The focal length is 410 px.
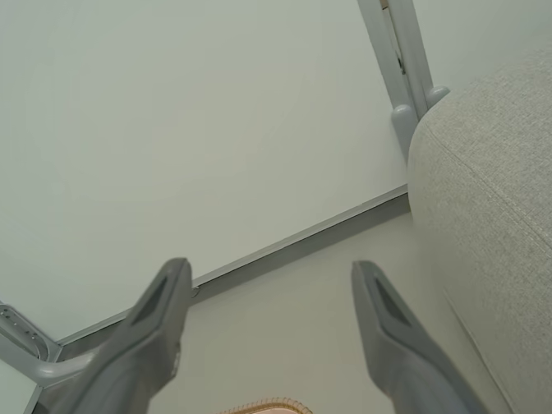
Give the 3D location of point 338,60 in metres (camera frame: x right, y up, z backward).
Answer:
(0.107, 0.249, -0.709)

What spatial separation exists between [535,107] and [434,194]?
0.116 meters

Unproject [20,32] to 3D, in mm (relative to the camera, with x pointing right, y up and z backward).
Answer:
(-411, 281, -636)

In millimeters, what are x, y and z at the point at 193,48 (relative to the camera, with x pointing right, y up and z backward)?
(-137, 261, -678)

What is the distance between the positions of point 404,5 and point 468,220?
1.534 feet

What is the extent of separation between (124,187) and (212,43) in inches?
12.62

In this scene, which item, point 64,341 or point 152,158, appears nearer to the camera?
point 152,158

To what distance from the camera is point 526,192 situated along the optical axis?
308 millimetres

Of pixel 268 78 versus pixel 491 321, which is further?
pixel 268 78

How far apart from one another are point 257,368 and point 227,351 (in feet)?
0.304

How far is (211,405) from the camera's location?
69.6cm

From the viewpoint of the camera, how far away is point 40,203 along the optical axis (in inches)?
30.81

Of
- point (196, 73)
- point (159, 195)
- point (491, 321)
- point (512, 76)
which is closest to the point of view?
point (491, 321)

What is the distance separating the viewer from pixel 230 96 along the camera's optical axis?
720 mm

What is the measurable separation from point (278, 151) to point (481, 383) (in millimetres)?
501

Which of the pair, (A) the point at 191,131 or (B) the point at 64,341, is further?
(B) the point at 64,341

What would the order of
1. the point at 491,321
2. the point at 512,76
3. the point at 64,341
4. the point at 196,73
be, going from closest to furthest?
the point at 491,321
the point at 512,76
the point at 196,73
the point at 64,341

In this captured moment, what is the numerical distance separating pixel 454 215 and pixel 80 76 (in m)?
0.624

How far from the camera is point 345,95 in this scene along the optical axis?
0.739m

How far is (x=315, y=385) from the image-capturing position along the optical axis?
2.089ft

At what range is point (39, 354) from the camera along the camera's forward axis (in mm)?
924

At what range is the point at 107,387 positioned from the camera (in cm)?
6.9

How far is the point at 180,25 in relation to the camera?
25.95 inches
